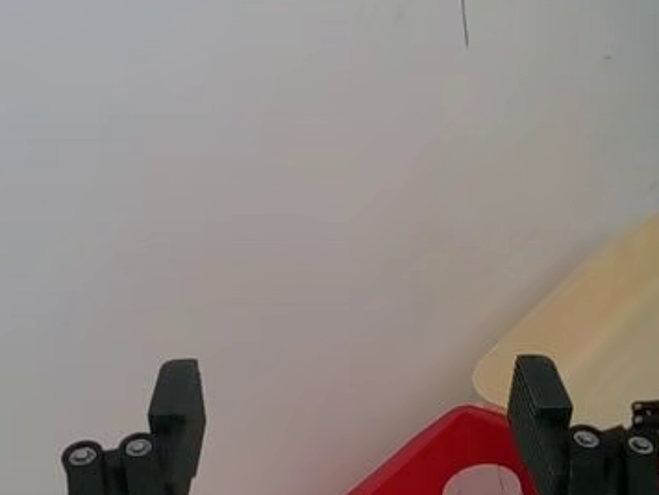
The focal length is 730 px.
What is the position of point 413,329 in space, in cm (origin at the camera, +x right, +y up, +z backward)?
(7.3, -7.1, -63.0)

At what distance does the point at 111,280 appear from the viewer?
458mm

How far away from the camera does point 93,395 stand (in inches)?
17.87

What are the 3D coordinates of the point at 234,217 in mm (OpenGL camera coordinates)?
(-65, 20, -511)

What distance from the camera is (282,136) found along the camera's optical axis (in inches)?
20.94

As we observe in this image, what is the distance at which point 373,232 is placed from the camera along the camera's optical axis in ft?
1.947

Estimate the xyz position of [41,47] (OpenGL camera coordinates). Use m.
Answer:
(-0.161, 0.111, -0.425)

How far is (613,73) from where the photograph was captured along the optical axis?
2.607 feet

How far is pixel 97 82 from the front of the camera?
1.462ft

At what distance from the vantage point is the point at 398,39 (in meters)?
0.598

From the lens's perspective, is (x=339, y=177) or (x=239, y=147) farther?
(x=339, y=177)

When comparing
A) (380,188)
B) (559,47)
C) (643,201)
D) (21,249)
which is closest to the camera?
(21,249)

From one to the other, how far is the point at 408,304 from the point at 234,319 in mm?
172

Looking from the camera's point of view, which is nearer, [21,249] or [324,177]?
[21,249]

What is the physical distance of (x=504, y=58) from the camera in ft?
2.230

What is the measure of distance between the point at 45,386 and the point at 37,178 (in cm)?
12.2

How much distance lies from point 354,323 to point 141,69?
0.818ft

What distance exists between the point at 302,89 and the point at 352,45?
6.0 cm

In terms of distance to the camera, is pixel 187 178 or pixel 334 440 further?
pixel 334 440

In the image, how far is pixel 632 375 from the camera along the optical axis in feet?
2.069

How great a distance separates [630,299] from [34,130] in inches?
22.41

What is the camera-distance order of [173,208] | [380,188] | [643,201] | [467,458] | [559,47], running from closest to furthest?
[173,208] < [467,458] < [380,188] < [559,47] < [643,201]

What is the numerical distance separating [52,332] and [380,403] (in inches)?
11.11
